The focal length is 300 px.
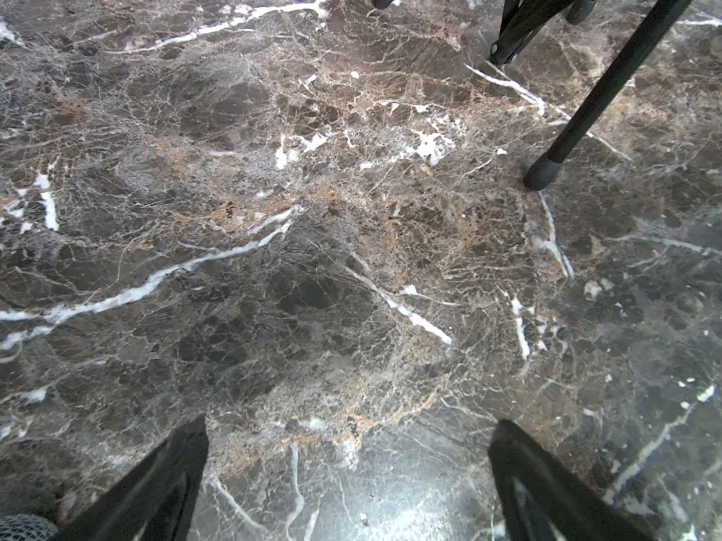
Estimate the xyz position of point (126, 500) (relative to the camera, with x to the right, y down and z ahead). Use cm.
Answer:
(-5.0, 4.6, 6.3)

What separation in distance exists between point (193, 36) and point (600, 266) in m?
0.365

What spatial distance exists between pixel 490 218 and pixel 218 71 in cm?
23.7

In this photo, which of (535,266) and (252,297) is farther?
(535,266)

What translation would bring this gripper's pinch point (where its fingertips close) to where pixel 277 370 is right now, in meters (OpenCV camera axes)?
(-0.045, 0.008, 0.086)

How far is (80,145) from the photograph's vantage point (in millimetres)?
191

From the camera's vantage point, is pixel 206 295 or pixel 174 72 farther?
pixel 174 72

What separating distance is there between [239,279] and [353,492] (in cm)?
13.5

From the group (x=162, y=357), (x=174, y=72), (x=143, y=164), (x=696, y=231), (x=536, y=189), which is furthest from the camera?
(x=696, y=231)

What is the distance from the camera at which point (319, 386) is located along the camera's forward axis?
7.28 inches

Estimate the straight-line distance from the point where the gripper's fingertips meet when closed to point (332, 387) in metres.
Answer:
0.093

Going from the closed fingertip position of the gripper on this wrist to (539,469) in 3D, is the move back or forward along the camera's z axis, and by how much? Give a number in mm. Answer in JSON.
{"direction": "back", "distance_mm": 19}

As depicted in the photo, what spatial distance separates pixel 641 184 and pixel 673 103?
0.114 m

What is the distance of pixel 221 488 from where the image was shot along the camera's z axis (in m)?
0.162

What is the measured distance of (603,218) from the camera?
0.263m

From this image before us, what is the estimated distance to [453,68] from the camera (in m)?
0.275

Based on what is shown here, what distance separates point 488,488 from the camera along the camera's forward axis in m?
0.191

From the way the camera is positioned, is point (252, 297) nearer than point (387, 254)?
Yes

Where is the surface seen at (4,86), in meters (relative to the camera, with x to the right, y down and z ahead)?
(-0.247, -0.119, 0.190)

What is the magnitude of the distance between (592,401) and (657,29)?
0.684ft

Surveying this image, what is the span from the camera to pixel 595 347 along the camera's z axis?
0.231m

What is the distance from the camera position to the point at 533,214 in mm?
250

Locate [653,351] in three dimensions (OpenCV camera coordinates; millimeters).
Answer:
(214, 56, 239)

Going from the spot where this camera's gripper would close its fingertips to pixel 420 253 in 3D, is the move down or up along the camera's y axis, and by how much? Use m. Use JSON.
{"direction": "up", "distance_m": 0.060}

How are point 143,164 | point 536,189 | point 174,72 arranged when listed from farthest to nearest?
point 536,189
point 174,72
point 143,164

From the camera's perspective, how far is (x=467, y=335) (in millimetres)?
213

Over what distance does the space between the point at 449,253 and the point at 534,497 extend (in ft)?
0.531
